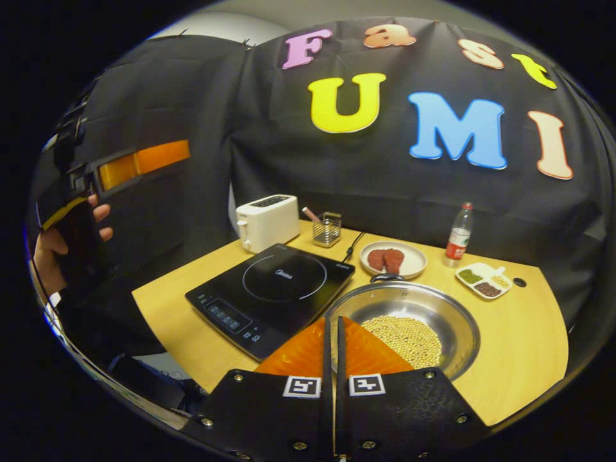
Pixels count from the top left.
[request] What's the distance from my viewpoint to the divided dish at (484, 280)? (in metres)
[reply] Roughly 0.397 metres from the viewpoint.
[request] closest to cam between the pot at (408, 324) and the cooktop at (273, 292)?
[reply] The pot is in front.
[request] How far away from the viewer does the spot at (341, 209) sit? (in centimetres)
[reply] 82.4 centimetres or so.
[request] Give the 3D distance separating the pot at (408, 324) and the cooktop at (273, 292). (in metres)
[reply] Somewhere around 0.282 metres.
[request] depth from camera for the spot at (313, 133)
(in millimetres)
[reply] That's 769 millimetres.
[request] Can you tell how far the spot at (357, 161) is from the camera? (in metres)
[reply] The spot at (357, 161) sits about 0.723 metres away.
